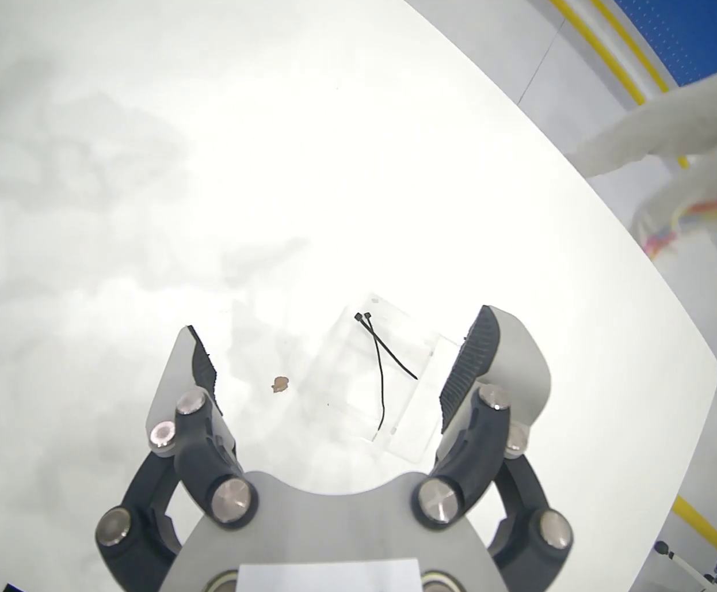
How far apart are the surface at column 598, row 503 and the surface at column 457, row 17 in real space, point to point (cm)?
That's roughly 158.3 centimetres.
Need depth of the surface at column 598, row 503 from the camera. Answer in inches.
Close to 12.0 inches.
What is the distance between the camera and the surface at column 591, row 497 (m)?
Roughly 0.303 metres from the viewpoint.
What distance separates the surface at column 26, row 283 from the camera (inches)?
Roughly 6.6 inches.
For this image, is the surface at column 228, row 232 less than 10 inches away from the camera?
yes
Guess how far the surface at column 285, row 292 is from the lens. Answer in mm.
Close to 217 millimetres.
